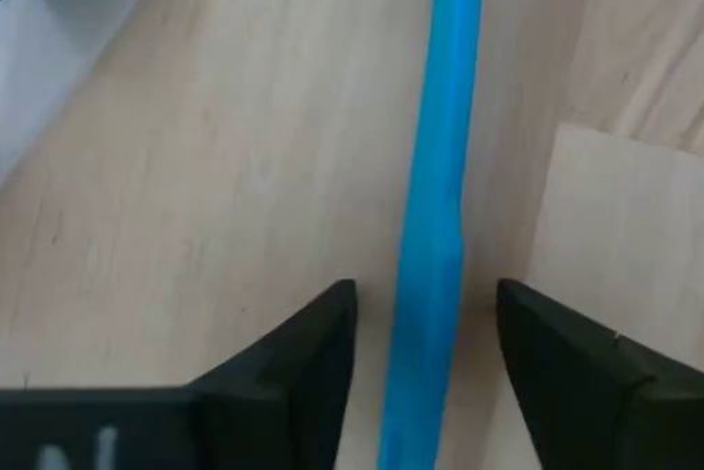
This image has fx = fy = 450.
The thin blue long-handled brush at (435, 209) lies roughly 2.6 centimeters from the fingertips.
